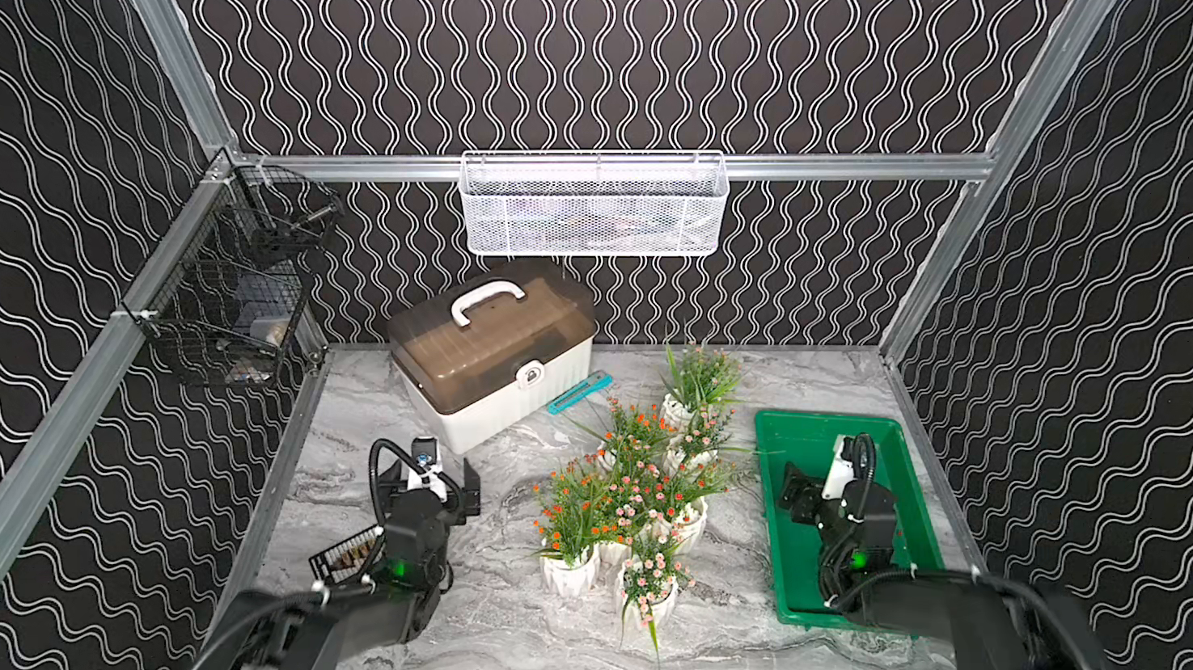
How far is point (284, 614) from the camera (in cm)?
50.3
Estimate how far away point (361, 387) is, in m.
1.163
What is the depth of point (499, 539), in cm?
96.2
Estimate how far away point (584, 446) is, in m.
1.075
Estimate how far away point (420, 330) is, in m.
0.961
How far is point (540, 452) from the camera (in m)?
1.072
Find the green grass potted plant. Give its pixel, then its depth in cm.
(703, 375), 102.0 cm
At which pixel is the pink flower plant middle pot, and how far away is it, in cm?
(708, 430), 92.4 cm
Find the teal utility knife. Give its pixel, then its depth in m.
(597, 382), 1.154 m
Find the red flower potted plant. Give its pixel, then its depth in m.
(637, 431), 0.915 m
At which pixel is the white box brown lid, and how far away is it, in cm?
(471, 358), 92.2 cm
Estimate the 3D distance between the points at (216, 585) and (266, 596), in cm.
54.8
